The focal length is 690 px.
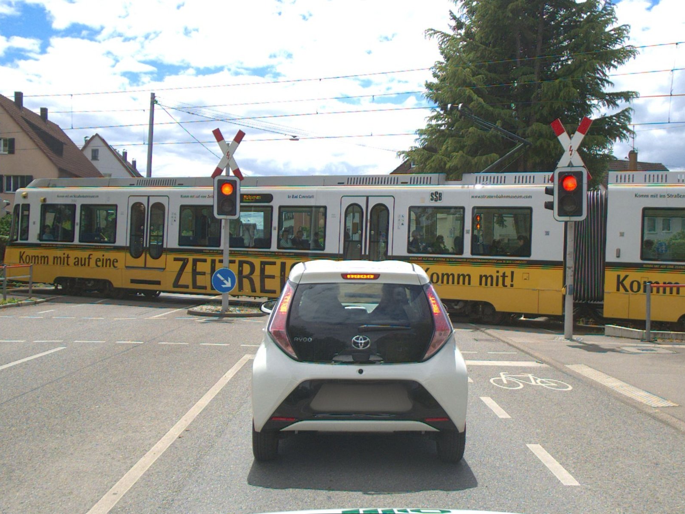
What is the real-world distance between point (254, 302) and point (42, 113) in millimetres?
51553

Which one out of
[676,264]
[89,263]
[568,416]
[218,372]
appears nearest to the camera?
[568,416]

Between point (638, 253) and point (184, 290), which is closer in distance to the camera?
point (638, 253)

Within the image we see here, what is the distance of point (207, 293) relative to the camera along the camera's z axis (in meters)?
20.5

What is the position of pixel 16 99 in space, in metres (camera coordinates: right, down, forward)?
(-27.19, -12.54, 58.44)

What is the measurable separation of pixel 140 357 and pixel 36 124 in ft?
186

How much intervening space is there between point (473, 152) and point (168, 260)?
11.8m

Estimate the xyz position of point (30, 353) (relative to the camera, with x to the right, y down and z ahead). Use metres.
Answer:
(-4.68, 1.38, 10.51)

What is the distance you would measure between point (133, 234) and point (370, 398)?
58.7ft

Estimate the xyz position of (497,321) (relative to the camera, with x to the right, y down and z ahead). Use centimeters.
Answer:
(412, 163, 1828)

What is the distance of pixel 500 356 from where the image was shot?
11.1m

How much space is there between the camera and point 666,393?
25.5 ft

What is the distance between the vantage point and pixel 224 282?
17.2 meters

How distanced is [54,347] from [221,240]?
984cm

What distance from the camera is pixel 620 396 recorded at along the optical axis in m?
7.77

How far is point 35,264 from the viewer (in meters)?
23.2

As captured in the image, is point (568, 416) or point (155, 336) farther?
point (155, 336)

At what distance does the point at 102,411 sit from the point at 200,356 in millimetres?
3706

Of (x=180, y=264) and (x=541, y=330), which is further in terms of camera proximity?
(x=180, y=264)

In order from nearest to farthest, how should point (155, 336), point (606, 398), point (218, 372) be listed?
point (606, 398) → point (218, 372) → point (155, 336)

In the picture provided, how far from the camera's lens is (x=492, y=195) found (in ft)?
56.5

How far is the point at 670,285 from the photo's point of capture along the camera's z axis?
15634 mm

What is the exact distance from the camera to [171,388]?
7.88 meters
